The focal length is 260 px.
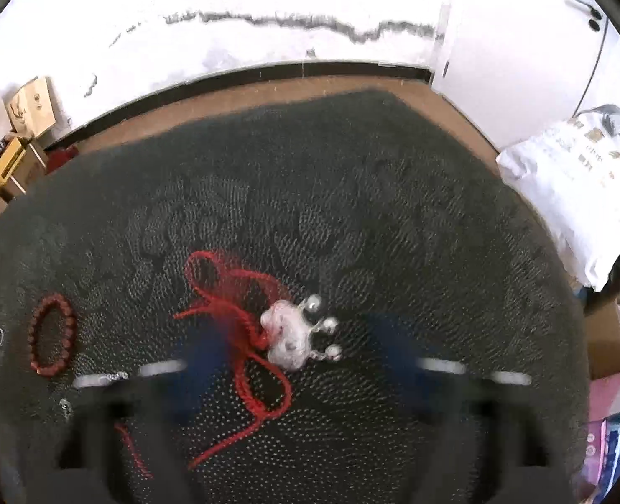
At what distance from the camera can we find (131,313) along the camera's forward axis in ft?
0.395

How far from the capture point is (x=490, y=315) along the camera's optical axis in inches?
4.85

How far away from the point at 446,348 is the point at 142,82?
1.543m

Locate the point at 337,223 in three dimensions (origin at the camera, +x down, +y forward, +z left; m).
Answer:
(-0.017, 0.153, -0.016)

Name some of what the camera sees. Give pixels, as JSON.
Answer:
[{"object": "red cord necklace", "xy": [239, 346]}, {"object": "bead bracelet", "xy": [53, 338]}, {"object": "white bag", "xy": [573, 175]}]

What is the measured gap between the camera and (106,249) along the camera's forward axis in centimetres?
14.0

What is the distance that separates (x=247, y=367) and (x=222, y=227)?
8.4 cm

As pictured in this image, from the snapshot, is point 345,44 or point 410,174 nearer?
point 410,174

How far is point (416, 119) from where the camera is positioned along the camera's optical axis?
22.1 centimetres

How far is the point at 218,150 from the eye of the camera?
0.186 metres

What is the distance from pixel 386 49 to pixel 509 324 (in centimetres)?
154.1

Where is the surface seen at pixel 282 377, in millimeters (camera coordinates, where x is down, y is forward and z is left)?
(59, 109, 13)

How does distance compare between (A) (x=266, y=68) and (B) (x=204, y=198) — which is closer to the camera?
(B) (x=204, y=198)

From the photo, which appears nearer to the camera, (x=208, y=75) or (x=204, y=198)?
(x=204, y=198)

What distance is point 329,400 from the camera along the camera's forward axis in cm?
10.5

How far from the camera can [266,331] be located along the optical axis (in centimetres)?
11.6

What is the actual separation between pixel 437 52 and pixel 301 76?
2.796 feet

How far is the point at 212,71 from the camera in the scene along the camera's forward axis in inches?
39.49
